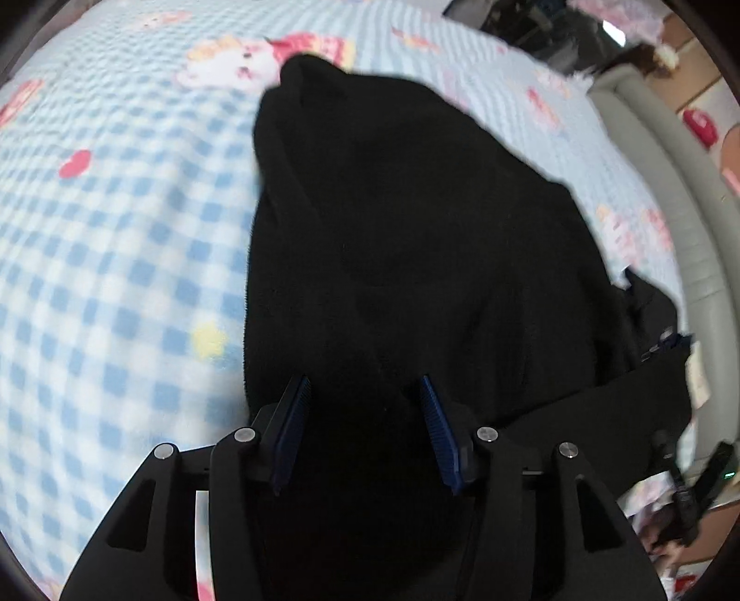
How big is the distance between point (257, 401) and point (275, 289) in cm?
5.5

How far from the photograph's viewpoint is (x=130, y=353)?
112 millimetres

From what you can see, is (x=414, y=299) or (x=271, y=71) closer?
(x=414, y=299)

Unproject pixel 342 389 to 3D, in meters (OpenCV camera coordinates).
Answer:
(-0.010, 0.036, 0.128)

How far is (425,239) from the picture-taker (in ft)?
0.554

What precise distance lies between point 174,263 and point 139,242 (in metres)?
0.030

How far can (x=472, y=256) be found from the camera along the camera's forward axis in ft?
0.578

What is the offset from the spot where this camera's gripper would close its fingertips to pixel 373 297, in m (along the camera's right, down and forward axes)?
(0.006, -0.042, 0.022)

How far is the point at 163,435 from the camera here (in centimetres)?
10.7

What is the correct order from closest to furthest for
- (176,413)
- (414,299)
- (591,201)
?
(176,413) → (414,299) → (591,201)

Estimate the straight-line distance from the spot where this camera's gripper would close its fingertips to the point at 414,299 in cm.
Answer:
5.6

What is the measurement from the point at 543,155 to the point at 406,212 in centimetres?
40.7

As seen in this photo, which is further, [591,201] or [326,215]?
[591,201]

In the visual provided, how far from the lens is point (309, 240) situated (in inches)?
5.83

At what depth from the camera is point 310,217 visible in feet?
0.496

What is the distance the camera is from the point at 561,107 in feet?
1.589

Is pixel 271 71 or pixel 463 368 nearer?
pixel 463 368

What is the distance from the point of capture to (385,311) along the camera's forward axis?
0.151 m

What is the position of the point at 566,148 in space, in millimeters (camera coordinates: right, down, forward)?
(423, -337, 415)

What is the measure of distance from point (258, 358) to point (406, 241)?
0.105 m

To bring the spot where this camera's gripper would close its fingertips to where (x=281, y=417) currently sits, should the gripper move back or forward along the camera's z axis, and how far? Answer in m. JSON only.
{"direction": "back", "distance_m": 0.042}

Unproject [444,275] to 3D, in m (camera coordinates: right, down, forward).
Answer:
(0.048, -0.021, 0.166)

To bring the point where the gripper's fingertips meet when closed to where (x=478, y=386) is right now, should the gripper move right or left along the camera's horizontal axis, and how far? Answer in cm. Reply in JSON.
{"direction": "right", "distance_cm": 6.7}

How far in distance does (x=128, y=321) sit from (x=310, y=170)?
14.1 cm

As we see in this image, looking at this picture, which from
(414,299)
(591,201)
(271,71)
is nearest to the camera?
(414,299)

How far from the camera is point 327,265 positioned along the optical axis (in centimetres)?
14.7

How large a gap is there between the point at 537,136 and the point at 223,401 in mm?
598
